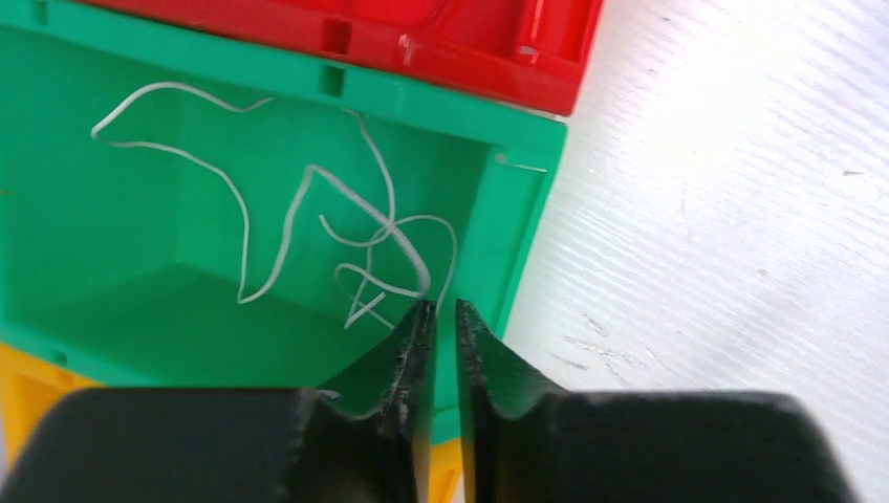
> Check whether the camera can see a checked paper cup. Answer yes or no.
no
